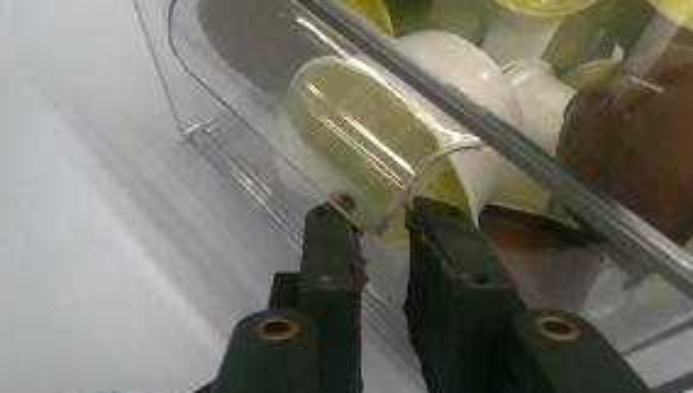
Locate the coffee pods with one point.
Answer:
[394,125]

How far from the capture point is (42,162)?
0.648 ft

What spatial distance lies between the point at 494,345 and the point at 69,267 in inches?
5.99

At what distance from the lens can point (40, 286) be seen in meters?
0.172

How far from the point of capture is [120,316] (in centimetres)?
16.8

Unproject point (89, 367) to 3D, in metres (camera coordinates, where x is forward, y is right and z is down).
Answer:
(0.159, -0.079, 0.053)

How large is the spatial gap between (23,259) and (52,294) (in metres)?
0.018

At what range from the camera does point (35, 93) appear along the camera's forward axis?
0.215 metres

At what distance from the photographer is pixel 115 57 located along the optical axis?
0.227 metres

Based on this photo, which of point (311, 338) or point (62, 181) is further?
point (62, 181)

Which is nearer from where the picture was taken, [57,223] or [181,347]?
[181,347]

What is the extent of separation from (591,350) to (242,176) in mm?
151

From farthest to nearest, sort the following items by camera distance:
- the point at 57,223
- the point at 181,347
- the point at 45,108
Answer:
the point at 45,108
the point at 57,223
the point at 181,347

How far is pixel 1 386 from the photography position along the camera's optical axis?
0.508 ft

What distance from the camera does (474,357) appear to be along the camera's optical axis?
0.249 ft

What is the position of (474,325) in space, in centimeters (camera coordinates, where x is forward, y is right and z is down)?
(7.5, 1.8, 1.8)

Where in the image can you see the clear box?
[603, 245]

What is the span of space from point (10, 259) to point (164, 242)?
52mm

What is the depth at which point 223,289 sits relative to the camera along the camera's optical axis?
175mm
